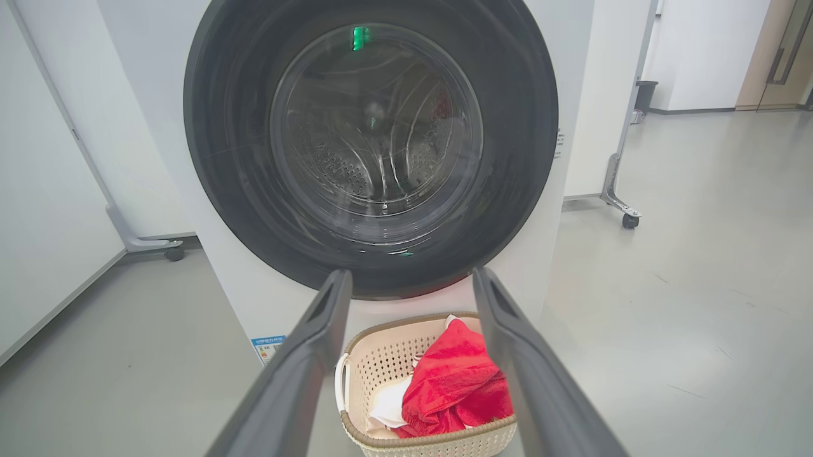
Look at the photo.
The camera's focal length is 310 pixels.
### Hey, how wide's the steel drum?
27.1cm

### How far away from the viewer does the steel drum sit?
46.3cm

